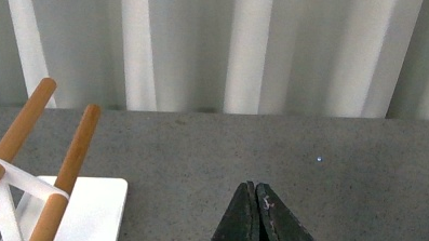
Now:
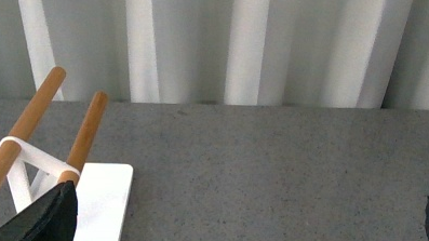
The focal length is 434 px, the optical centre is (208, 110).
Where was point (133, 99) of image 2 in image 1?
[129, 107]
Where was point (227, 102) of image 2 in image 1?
[227, 110]
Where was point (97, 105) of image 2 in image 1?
[89, 119]
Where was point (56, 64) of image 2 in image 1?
[48, 71]
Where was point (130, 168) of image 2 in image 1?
[124, 182]
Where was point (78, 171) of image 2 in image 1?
[67, 192]
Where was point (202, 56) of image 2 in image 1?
[201, 63]
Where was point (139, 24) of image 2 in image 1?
[136, 29]
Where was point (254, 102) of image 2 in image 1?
[255, 110]
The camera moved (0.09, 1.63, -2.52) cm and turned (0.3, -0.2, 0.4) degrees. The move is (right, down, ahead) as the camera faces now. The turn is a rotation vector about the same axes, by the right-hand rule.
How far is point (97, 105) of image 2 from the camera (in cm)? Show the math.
Match in image 1: (89, 119)
Lens distortion: small
Without the rotation = (89, 119) rotated by (-0.3, 0.2, -0.4) degrees = (91, 122)
Disparity in y = 122 - 105 = 17 px
Pixels from centre = 122 - 110 = 12 px
Depth = (focal length * move down - pixels from centre * move ahead) / disparity = (434 * 1.63 - 12 * (-2.52)) / 17 = (707.42 - (-30.24)) / 17 = 737.66 / 17 = 43.4 cm
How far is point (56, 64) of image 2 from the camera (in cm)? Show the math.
Match in image 1: (48, 71)
Lens distortion: small
Without the rotation = (48, 71) rotated by (-0.3, 0.2, -0.4) degrees = (50, 74)
Disparity in y = 74 - 64 = 10 px
Pixels from centre = 74 - 110 = -36 px
Depth = (focal length * move down - pixels from centre * move ahead) / disparity = (434 * 1.63 - (-36) * (-2.52)) / 10 = (707.42 - 90.72) / 10 = 616.7 / 10 = 61.7 cm
